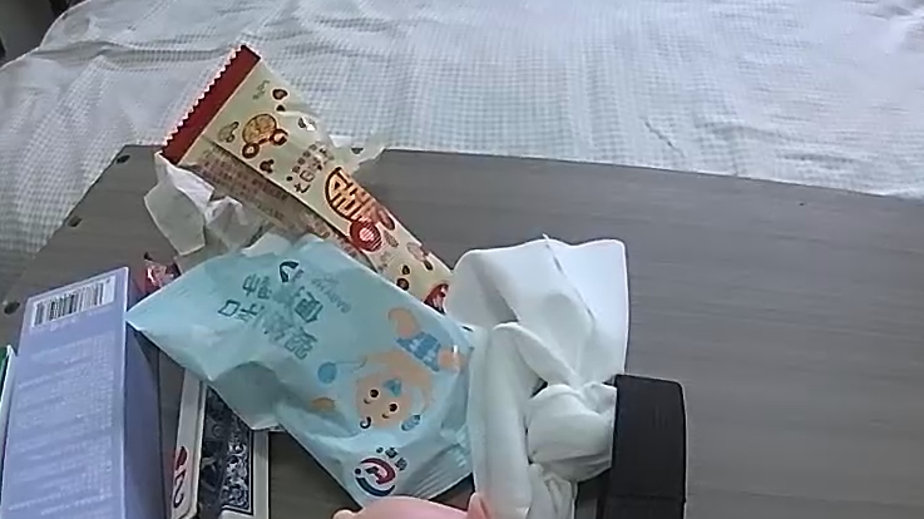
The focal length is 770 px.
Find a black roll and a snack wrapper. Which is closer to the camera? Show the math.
Black roll: pixel (640, 489), depth ≈ 18.0 cm
Snack wrapper: pixel (301, 176), depth ≈ 23.4 cm
Comparison: 18.0 < 23.4
Closer: black roll
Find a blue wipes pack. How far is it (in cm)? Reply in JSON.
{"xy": [326, 376], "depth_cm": 21.3}
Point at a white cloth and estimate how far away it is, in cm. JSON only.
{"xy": [552, 364], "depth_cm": 20.9}
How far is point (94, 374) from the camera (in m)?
0.223
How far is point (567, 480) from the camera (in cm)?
20.2
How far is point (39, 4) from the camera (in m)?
1.576
